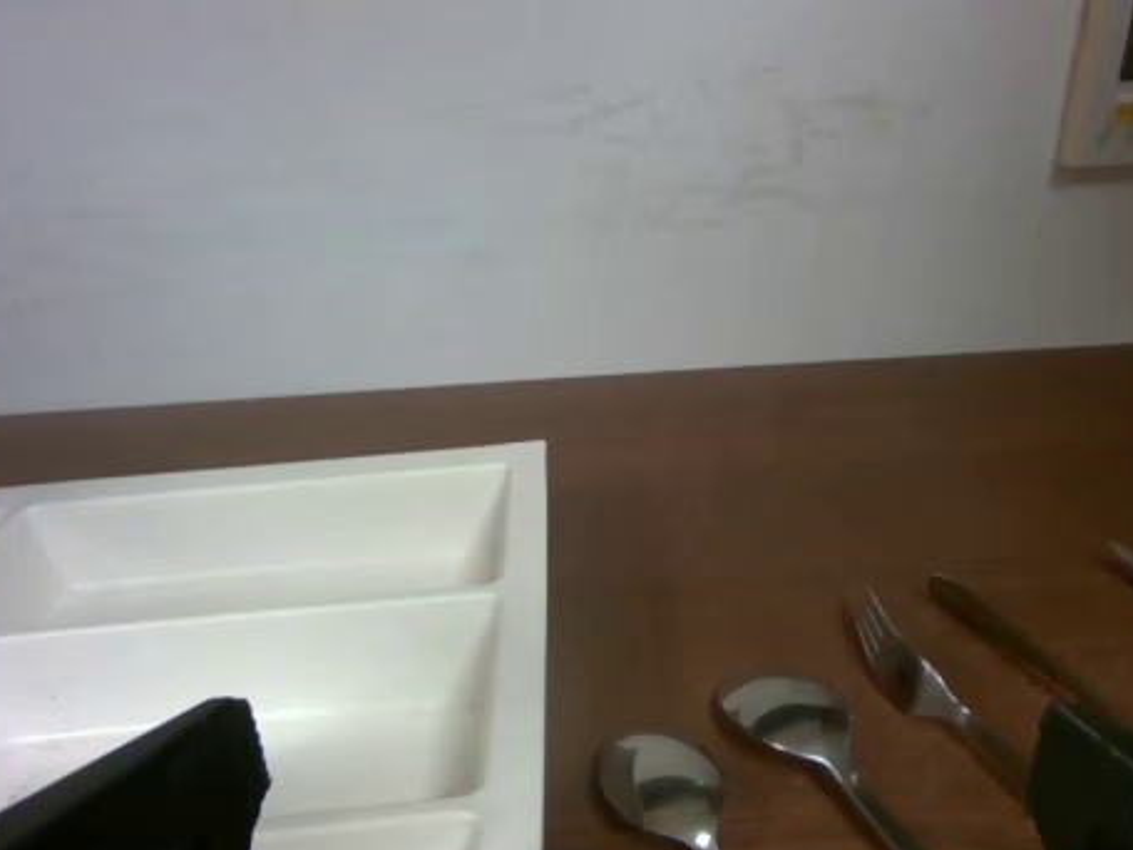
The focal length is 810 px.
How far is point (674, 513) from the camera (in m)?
0.45
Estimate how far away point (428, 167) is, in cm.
54.4
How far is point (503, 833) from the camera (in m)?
0.22
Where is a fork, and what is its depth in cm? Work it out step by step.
Pixel: (905, 674)
Endpoints: (855, 618), (1023, 803)
Size in the image = √((1023 - 855)² + (803 - 618)²) = 250 px
Actual size ≈ 10.1 cm
Distance = focal length · actual size / size in the image = 810 · 10.1 / 250 = 32.7 cm
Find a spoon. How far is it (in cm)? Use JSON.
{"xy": [657, 774], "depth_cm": 29.7}
